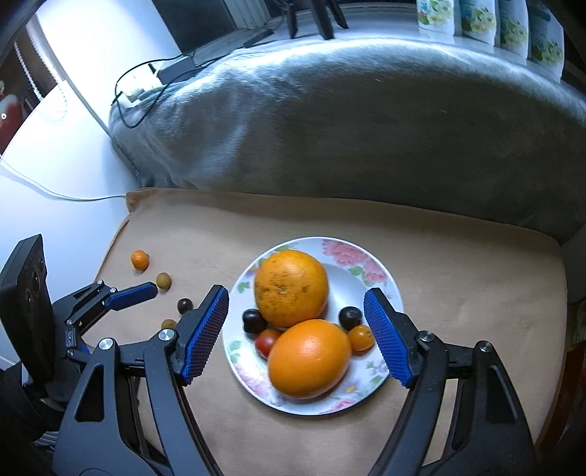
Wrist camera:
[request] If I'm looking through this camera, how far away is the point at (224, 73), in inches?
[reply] about 7.0 in
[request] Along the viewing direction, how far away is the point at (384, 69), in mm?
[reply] about 123 mm
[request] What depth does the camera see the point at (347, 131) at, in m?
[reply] about 0.183 m
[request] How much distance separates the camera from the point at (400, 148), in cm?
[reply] about 17.8 cm
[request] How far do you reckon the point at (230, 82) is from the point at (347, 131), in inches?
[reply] about 4.9 in
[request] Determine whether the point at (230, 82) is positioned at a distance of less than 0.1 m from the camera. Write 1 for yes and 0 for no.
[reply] 0
